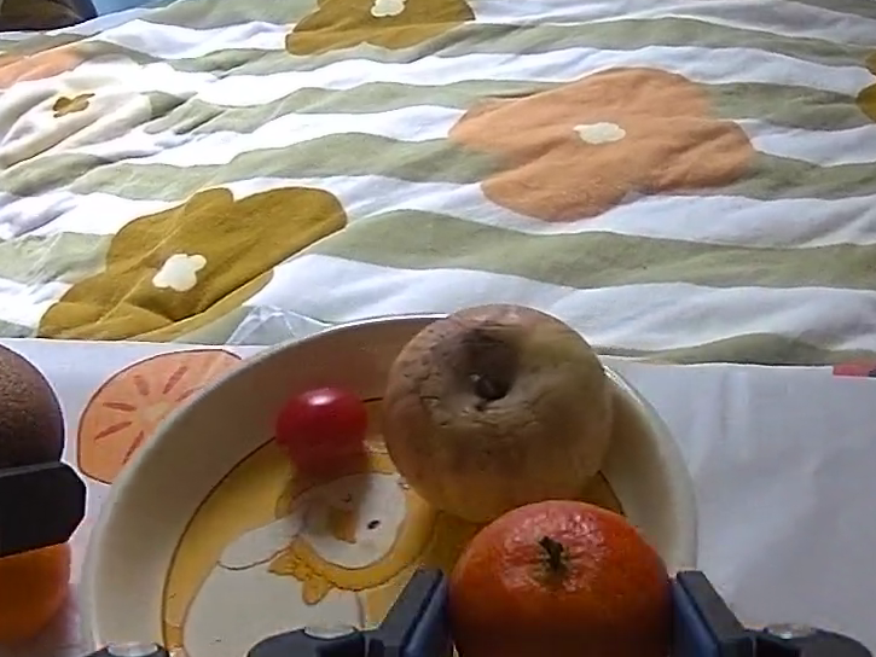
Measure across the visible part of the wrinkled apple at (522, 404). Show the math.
True span ≈ 7.2 cm
Endpoints: (384, 438), (610, 383)
Apparent span = √((610 − 384)² + (438 − 383)²) = 233 px
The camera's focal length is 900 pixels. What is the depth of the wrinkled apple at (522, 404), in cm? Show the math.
Depth = focal length × true span / apparent span = 900 × 7.2 / 233 = 27.8 cm
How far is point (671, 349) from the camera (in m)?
0.625
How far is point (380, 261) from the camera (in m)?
0.724
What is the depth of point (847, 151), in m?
0.797
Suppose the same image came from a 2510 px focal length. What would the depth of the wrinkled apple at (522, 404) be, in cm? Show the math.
Depth = focal length × true span / apparent span = 2510 × 7.2 / 233 = 77.6 cm
